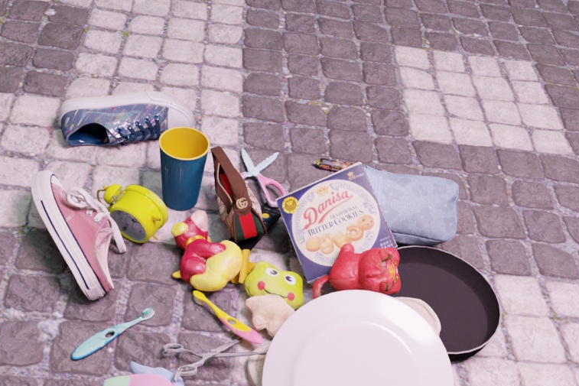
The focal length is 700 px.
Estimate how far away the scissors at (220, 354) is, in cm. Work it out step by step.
Edges: (174, 371), (266, 351)
True size parallel to the image plane ≈ 12.5 cm
Size in the image = √((266 - 174)² + (371 - 351)²) = 94 px
Distance from the camera = focal length · true size / size in the image = 700 · 12.5 / 94 = 93.1 cm
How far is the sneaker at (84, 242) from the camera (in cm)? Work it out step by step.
Edges: (44, 170), (111, 290)
True size parallel to the image plane ≈ 20.3 cm
Size in the image = √((111 - 44)² + (290 - 170)²) = 137 px
Distance from the camera = focal length · true size / size in the image = 700 · 20.3 / 137 = 103.7 cm
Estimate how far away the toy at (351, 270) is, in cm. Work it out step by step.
Edges: (313, 284), (401, 281)
True size parallel to the image plane ≈ 12.4 cm
Size in the image = √((401 - 313)² + (284 - 281)²) = 88 px
Distance from the camera = focal length · true size / size in the image = 700 · 12.4 / 88 = 98.6 cm
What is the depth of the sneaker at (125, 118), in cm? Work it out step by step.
Edges: (58, 125), (192, 113)
True size parallel to the image plane ≈ 23.2 cm
Size in the image = √((192 - 58)² + (125 - 113)²) = 135 px
Distance from the camera = focal length · true size / size in the image = 700 · 23.2 / 135 = 120.3 cm
